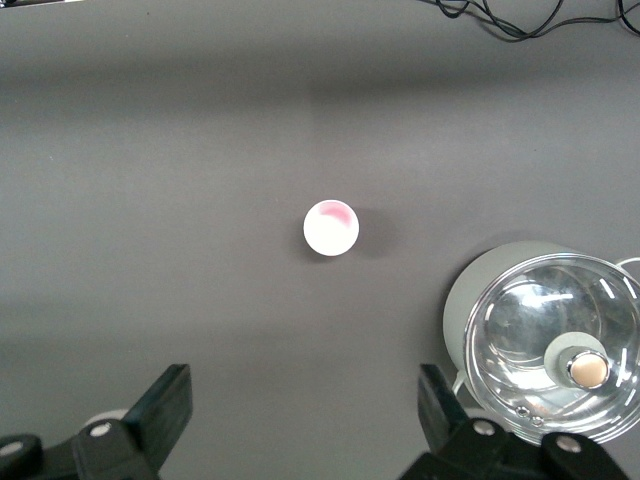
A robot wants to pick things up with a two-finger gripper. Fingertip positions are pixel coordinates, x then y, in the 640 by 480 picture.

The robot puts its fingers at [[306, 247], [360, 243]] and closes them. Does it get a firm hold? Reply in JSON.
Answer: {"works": true}

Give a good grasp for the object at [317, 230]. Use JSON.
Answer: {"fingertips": [[313, 202], [351, 250]]}

